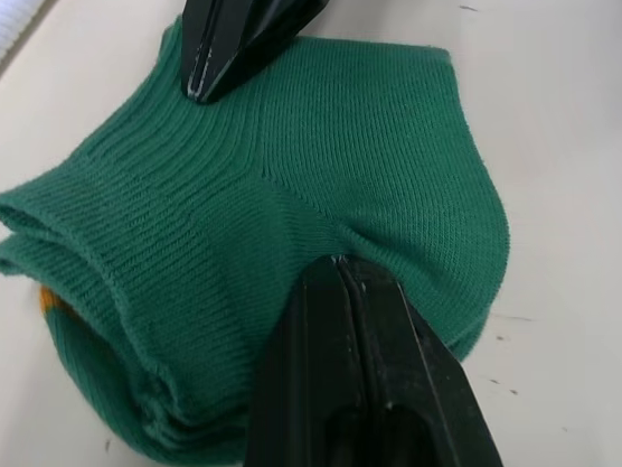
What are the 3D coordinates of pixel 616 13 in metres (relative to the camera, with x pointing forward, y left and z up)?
(0.141, -0.097, 0.070)

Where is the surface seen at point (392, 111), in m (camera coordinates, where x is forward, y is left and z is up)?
(0.112, -0.021, 0.031)

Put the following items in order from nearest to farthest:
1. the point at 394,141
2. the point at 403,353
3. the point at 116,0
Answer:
the point at 403,353 → the point at 394,141 → the point at 116,0

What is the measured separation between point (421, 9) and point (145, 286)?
0.397ft

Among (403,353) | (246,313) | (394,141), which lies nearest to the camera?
(403,353)

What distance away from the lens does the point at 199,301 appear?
8.0 centimetres

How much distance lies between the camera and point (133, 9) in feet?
0.457

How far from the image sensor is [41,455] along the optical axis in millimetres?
87

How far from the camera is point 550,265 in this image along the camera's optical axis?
0.105 metres

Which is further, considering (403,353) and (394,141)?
(394,141)

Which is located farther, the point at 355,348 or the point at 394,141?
the point at 394,141

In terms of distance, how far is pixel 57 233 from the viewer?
0.074 m

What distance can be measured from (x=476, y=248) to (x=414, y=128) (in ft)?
0.112

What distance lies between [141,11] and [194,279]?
10.4 centimetres

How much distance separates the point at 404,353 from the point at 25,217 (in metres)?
0.067

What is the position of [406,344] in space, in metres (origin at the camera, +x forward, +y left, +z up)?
(0.064, -0.014, -0.016)

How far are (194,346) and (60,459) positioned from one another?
0.040m

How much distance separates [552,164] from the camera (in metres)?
0.117

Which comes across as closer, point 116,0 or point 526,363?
point 526,363

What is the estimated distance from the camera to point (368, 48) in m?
0.121

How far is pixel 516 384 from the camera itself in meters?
0.095

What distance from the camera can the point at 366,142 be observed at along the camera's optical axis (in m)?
0.108

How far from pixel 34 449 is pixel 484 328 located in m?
0.098
